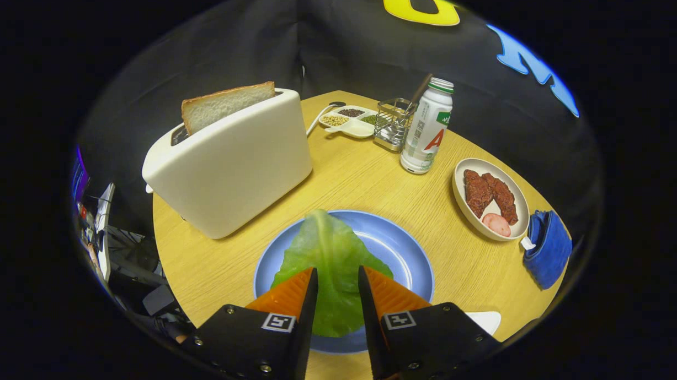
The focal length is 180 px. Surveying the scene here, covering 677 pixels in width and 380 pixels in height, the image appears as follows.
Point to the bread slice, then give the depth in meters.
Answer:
(225,106), 0.155 meters

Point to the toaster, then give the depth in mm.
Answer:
[228,169], 175 mm

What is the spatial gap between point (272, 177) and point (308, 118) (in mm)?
326

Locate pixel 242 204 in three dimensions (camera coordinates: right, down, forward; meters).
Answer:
(-0.129, 0.020, 0.218)

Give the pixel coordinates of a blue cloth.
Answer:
(548,249)

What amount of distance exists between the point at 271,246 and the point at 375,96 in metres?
0.71

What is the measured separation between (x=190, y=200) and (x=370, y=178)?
10.98 inches

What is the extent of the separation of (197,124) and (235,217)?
15.1 cm

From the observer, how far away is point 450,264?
200 mm

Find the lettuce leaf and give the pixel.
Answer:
[328,258]

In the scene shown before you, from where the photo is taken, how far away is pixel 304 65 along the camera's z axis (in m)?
0.71

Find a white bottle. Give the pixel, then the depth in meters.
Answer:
[427,128], 0.241 meters

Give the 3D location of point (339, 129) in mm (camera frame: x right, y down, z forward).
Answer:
(3, -164, 407)

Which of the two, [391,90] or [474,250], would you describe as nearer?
[474,250]

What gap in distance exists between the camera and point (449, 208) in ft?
0.89

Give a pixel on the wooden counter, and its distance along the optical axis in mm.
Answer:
(361,180), 313 mm

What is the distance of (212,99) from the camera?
139 millimetres

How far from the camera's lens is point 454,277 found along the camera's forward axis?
0.18 m

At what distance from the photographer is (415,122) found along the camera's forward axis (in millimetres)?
255

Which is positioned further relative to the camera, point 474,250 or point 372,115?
point 372,115

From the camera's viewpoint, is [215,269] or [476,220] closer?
[215,269]

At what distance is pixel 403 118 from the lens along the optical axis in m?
0.30

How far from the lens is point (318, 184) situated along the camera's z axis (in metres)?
0.31
